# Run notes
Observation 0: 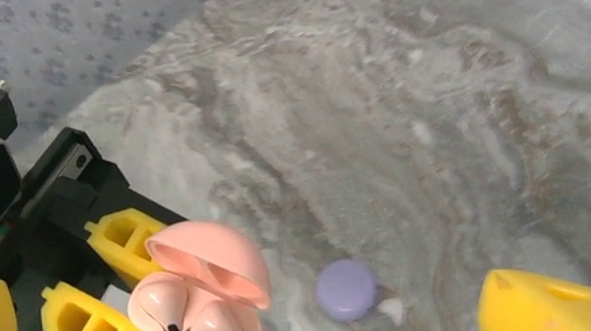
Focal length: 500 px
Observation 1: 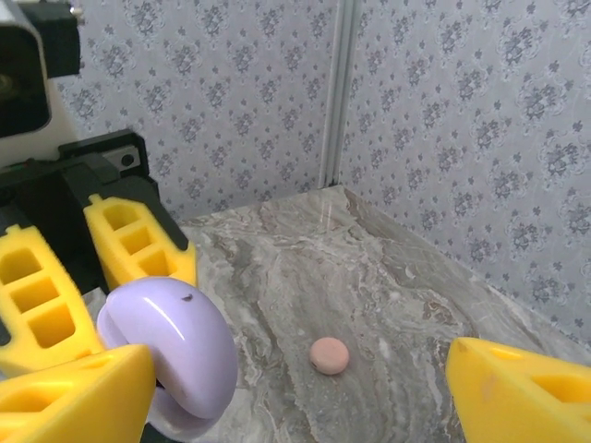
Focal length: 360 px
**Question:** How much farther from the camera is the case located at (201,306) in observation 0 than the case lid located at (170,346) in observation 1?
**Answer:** 6.7 centimetres

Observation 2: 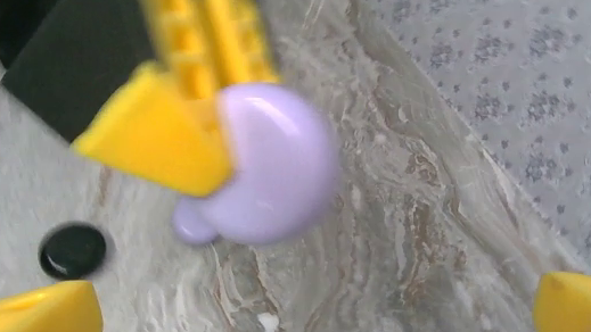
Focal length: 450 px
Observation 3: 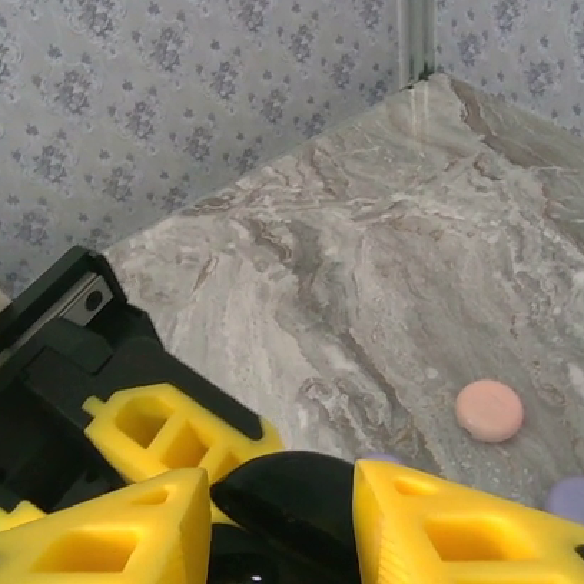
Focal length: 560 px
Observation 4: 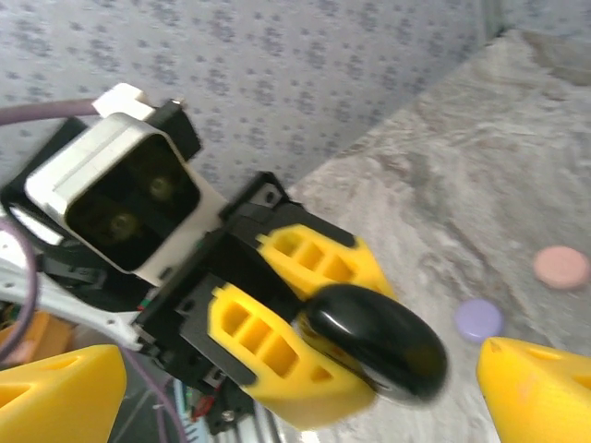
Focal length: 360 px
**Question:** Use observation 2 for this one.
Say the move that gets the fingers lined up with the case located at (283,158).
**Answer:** left: 0.9 centimetres, up: 1.2 centimetres

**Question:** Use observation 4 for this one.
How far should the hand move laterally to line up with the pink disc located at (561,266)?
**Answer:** right: 28.4 centimetres

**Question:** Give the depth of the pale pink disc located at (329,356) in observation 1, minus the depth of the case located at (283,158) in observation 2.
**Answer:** 32.3 centimetres

